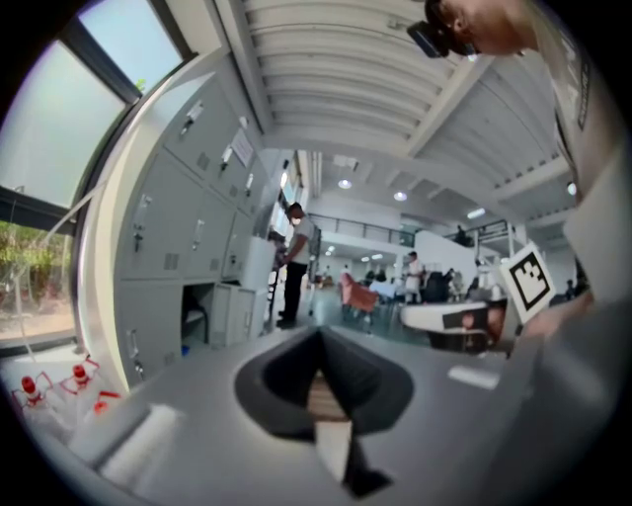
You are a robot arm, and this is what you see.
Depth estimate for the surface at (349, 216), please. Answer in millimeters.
The depth is 6398 millimeters.
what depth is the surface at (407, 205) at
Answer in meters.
The camera is 5.728 meters from the surface at (407, 205).
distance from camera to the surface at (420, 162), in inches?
60.0 inches from the camera.
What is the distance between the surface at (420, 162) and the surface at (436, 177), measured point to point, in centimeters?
42.6 centimeters
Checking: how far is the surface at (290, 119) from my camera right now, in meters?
Somewhere near 1.525 meters.
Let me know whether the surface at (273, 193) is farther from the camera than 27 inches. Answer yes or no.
Yes
